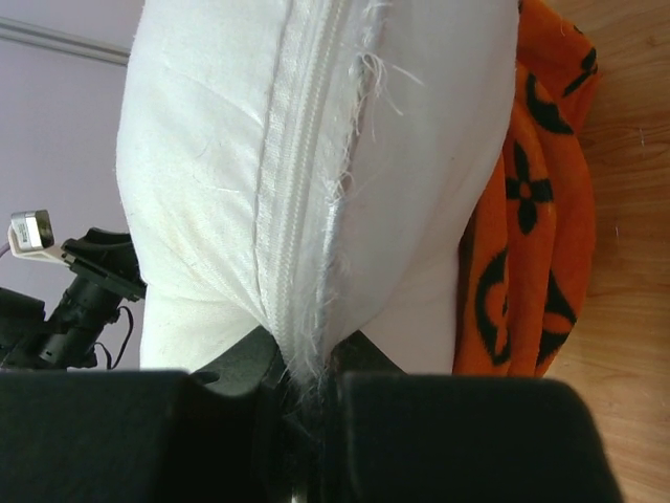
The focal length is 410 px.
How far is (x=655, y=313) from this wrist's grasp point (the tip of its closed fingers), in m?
0.297

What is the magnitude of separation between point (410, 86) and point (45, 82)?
3.103 feet

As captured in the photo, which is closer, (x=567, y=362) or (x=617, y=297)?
(x=617, y=297)

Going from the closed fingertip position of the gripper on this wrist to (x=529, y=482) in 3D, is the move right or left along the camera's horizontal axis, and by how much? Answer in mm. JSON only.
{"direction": "right", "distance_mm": 21}

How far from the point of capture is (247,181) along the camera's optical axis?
0.100 meters

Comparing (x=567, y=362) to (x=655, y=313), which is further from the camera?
(x=567, y=362)

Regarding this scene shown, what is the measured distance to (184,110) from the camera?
10.9cm

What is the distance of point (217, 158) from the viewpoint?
10.4cm

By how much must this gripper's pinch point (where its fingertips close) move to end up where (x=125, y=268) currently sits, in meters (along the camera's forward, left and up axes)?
(0.286, 0.216, -0.002)

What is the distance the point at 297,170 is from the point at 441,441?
0.074 metres

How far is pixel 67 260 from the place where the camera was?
42.4 centimetres

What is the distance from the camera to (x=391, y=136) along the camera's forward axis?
100 millimetres

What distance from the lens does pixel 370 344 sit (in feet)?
0.313

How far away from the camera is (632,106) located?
1.034 ft

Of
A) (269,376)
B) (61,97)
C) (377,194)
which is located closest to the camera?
(269,376)

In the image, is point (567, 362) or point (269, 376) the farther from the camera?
point (567, 362)

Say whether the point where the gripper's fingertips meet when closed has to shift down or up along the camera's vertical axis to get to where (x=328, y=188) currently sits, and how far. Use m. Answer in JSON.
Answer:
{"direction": "up", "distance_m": 0.033}

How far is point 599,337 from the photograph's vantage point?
0.336 m

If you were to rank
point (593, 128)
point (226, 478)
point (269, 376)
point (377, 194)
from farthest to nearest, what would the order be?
1. point (593, 128)
2. point (377, 194)
3. point (269, 376)
4. point (226, 478)

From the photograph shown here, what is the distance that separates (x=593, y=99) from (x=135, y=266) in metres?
0.466

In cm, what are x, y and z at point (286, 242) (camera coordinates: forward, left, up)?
(9.3, 1.0, 0.1)

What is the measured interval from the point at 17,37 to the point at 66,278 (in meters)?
0.460

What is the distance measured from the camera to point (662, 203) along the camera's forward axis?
0.301 metres

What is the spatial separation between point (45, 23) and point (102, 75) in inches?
4.80

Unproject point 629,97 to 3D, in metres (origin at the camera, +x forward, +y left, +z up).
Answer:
(0.316, -0.234, 0.118)

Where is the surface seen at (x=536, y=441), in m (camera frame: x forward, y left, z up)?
(0.031, -0.016, -0.015)

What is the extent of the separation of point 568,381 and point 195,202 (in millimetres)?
372
